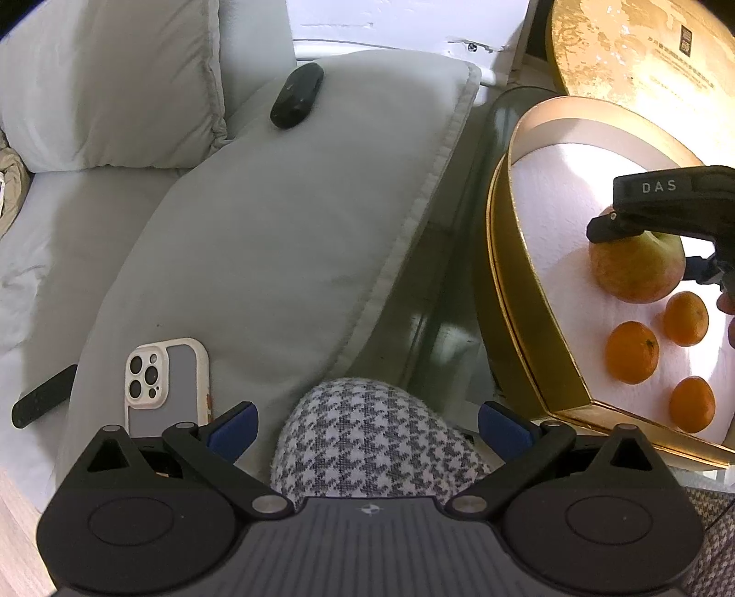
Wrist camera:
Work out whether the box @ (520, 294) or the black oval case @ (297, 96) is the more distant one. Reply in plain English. The black oval case sits farther back.
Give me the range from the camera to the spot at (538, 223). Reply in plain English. The camera is 25.3 cm from the spot at (538, 223).
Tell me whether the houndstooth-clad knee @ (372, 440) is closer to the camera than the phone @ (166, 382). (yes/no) Yes.
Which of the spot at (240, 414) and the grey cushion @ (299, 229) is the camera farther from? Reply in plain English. The grey cushion @ (299, 229) is farther.
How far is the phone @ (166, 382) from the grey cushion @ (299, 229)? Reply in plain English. 15.5 cm or so.
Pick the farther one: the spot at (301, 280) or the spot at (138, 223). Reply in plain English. The spot at (138, 223) is more distant.
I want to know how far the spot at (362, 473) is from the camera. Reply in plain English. The spot at (362, 473) sits about 17.0 cm away.
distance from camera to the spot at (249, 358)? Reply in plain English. It's 23.0 cm away.
